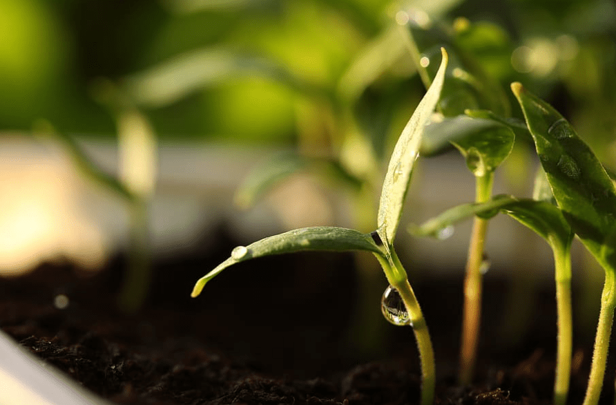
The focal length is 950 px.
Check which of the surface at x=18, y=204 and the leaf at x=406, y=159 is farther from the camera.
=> That's the surface at x=18, y=204.
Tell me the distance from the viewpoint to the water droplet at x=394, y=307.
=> 0.100 m or so.
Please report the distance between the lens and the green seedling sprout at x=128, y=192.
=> About 0.152 m.
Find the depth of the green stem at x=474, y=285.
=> Looks like 0.109 m.
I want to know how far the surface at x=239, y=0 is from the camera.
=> Somewhere near 0.163 m.
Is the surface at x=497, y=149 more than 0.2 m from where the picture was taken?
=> No
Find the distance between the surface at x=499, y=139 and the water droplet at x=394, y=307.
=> 0.021 m or so.
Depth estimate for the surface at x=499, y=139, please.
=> Close to 0.095 m.
